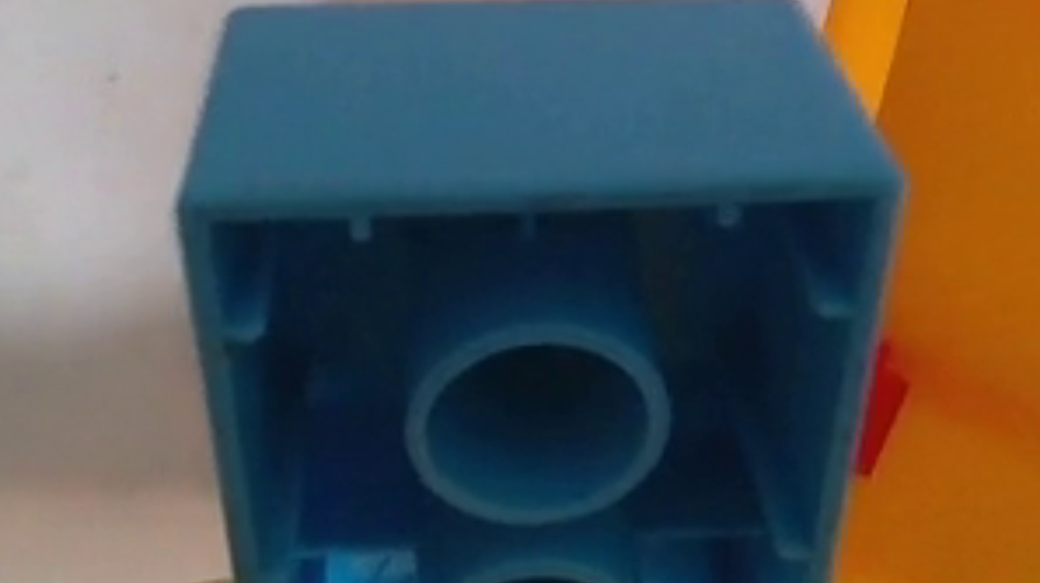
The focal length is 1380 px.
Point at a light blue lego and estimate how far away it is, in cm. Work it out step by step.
Position in the image: (535, 267)
Edge pixels: (224, 495), (841, 481)
Size in pixels = sqrt((841 - 224)^2 + (495 - 481)^2) = 617 px
Actual size: about 3.1 cm
Distance from the camera = focal length * actual size / size in pixels = 1380 * 3.1 / 617 = 6.9 cm
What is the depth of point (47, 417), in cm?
18.4
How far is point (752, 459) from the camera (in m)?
0.079
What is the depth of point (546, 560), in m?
0.076
